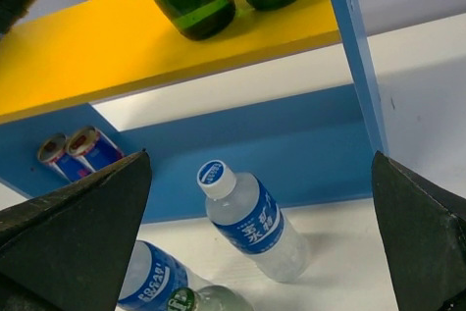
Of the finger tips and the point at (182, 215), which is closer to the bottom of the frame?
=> The point at (182, 215)
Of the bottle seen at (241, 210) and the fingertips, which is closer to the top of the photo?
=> The fingertips
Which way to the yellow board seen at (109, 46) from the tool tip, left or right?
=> Left
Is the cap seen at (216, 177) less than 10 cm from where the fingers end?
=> No
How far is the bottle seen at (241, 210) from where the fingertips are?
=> 21.9 cm
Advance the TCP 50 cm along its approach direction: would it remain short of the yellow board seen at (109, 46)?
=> No
